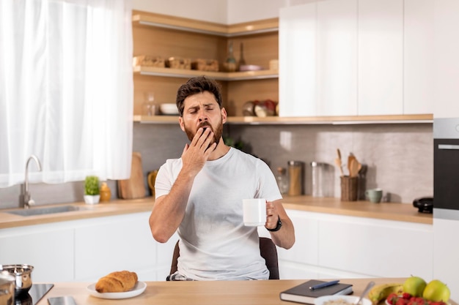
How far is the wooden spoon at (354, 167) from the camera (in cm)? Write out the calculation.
Edge pixels: (355, 158), (353, 177)
Physical size parallel to the image plane: about 13.5 cm
Size in pixels = sqrt((355 - 353)^2 + (177 - 158)^2) = 19 px
Focal length: about 680 px
Distance from the camera = focal length * physical size / size in pixels = 680 * 13.5 / 19 = 483.2 cm
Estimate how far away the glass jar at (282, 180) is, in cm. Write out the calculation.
Edge pixels: (280, 166), (283, 194)
Physical size parallel to the image plane: about 22.1 cm
Size in pixels = sqrt((283 - 280)^2 + (194 - 166)^2) = 28 px
Distance from the camera = focal length * physical size / size in pixels = 680 * 22.1 / 28 = 536.7 cm
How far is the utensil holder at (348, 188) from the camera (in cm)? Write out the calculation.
Edge pixels: (349, 175), (349, 201)
Physical size parallel to the image plane: about 18.4 cm
Size in pixels = 201 - 175 = 26 px
Distance from the camera = focal length * physical size / size in pixels = 680 * 18.4 / 26 = 481.2 cm
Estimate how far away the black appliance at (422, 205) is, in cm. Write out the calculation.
Edge pixels: (412, 205), (433, 205)
Physical size parallel to the image plane: about 12.7 cm
Size in pixels = 433 - 412 = 21 px
Distance from the camera = focal length * physical size / size in pixels = 680 * 12.7 / 21 = 411.2 cm
